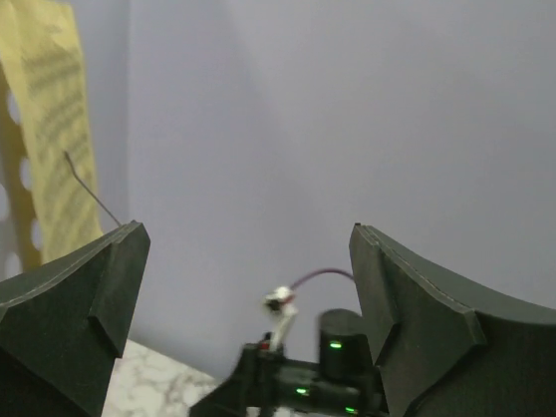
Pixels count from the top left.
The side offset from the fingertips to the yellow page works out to 13.8 cm to the left.
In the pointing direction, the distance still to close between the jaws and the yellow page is 14.8 cm.
